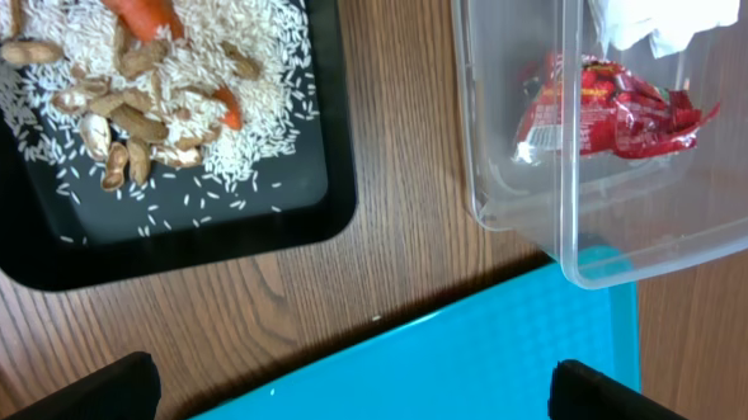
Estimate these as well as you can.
> sideways move needed to align with the tray at pixel x=65, y=245? Round it. Say it as you would aloud.
left seventeen centimetres
> Please estimate how far the tray at pixel x=65, y=245 lies ahead of the gripper tips along its pointing axis. Round it. Say it as you would aloud.
fourteen centimetres
